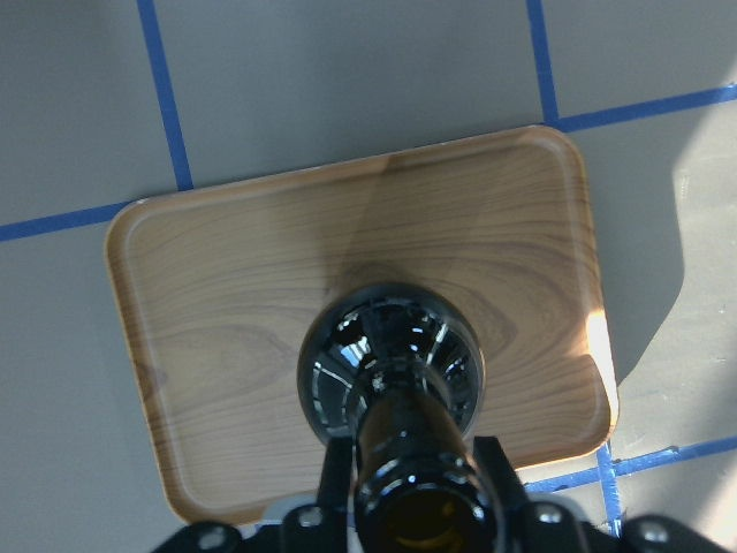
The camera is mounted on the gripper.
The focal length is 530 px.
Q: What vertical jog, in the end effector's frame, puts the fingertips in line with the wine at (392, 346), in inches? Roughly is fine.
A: The up/down offset of the wine at (392, 346) from the tool axis, in the gripper's frame, is 1 inch up.
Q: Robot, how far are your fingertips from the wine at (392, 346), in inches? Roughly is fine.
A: The wine at (392, 346) is 2 inches away.
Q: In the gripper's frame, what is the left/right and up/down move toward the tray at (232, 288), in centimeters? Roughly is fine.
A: It's 10 centimeters to the left and 3 centimeters up.
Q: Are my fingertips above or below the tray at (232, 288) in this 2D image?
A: In the 2D image, the fingertips are below the tray at (232, 288).
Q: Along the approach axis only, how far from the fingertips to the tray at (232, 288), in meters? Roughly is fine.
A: 0.20 meters or so.
